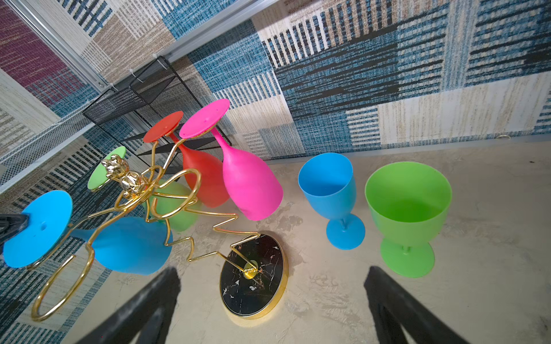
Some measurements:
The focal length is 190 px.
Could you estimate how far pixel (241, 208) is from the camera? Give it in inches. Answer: 12.2 in.
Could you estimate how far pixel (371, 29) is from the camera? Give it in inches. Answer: 13.9 in.
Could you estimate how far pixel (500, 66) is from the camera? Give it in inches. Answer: 12.9 in.
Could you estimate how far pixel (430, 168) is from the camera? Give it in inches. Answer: 9.0 in.
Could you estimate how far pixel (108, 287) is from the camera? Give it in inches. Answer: 24.0 in.
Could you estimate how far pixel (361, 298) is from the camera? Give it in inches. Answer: 12.4 in.
